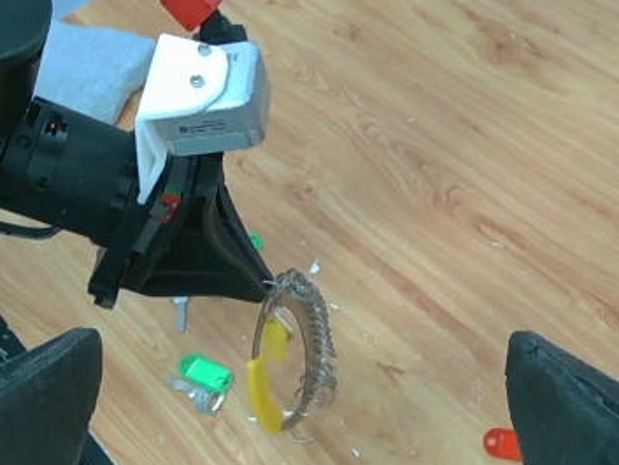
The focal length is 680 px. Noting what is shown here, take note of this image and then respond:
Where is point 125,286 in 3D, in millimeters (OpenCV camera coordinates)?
(-98, 29, 366)

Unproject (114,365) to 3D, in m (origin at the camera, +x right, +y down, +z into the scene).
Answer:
(-0.160, 0.110, 0.564)

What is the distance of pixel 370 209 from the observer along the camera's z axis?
0.624m

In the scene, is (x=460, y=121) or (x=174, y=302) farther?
(x=460, y=121)

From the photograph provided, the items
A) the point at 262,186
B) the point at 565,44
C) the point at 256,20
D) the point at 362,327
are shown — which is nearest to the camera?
the point at 362,327

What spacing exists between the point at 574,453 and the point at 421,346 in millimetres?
443

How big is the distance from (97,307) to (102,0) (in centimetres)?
42.9

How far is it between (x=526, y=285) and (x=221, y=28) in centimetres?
37.3

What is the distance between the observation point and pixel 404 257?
1.942ft

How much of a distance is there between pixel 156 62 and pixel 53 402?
18.4 centimetres

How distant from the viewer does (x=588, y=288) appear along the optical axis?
555 mm

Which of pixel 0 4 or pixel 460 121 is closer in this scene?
pixel 0 4

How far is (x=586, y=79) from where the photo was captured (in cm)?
68.6

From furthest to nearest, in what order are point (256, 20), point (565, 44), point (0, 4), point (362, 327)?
1. point (256, 20)
2. point (565, 44)
3. point (362, 327)
4. point (0, 4)

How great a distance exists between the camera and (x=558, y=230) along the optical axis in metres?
0.590

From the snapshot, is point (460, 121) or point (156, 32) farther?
point (156, 32)

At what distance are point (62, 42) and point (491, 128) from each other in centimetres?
48.2

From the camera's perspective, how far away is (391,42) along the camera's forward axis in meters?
0.748

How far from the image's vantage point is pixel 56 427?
127 mm

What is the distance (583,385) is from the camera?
108 mm

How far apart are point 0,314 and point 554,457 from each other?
584 millimetres

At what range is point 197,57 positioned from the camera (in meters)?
0.278

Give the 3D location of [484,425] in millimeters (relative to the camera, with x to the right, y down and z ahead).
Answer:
(131, 145, 501)
